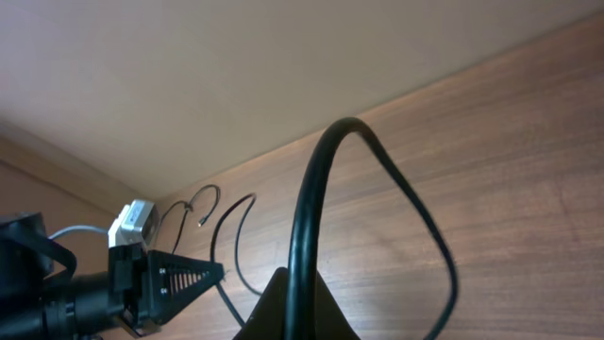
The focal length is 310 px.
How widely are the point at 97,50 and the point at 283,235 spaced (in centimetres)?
54.9

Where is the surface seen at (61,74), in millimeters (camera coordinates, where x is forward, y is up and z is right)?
(686, 216, -537)

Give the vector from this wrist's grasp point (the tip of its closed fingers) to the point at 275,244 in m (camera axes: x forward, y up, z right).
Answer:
(0.560, -0.124, -0.051)

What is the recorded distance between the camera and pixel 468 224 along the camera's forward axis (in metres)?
0.451

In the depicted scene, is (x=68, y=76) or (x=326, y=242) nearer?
(x=326, y=242)

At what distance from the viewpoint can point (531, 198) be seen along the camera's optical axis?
0.420 meters

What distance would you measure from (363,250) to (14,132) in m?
0.981

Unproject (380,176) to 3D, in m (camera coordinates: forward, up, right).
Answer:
(0.590, -0.013, 0.158)

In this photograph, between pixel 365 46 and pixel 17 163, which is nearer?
pixel 365 46

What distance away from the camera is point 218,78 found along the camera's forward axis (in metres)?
0.673

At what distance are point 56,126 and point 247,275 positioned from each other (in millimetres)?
675

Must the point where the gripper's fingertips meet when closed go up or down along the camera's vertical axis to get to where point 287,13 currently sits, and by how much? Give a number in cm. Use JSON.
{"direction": "up", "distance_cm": 31.6}

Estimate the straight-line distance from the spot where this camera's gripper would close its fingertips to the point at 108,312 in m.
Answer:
0.248

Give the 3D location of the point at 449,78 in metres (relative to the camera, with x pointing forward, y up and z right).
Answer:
(0.618, 0.184, 0.307)

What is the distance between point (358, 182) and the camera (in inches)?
24.11

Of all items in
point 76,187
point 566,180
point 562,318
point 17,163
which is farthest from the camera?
point 76,187

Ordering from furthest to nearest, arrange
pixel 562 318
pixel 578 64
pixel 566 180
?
pixel 578 64, pixel 566 180, pixel 562 318

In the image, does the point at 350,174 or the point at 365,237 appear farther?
the point at 350,174

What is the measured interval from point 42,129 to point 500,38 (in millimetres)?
1130

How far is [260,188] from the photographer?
79.0cm

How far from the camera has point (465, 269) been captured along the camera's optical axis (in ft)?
1.381

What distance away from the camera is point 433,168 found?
1.745ft

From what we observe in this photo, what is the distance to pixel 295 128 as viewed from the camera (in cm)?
78.2

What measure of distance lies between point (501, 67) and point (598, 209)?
11.90 inches

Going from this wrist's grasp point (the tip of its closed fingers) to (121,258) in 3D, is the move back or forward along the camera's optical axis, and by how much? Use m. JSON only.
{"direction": "forward", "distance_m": 0.186}

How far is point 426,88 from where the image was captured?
64.2 centimetres

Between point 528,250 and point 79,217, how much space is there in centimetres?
109.3
